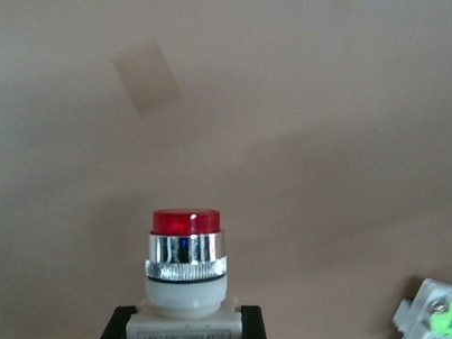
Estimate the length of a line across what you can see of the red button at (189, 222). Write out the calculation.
Real size ≈ 2.3 cm
Edge pixels: (154, 222), (219, 222)
Size in pixels = 219 − 154 = 65 px
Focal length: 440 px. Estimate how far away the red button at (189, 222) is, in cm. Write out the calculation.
Depth = focal length × real size ÷ size in pixels = 440 × 2.3 ÷ 65 = 15.6 cm
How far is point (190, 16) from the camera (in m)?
0.202
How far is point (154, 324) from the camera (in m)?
0.140
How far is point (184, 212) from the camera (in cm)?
15.1
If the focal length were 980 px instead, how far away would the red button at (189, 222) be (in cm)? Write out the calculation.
Depth = focal length × real size ÷ size in pixels = 980 × 2.3 ÷ 65 = 34.7 cm
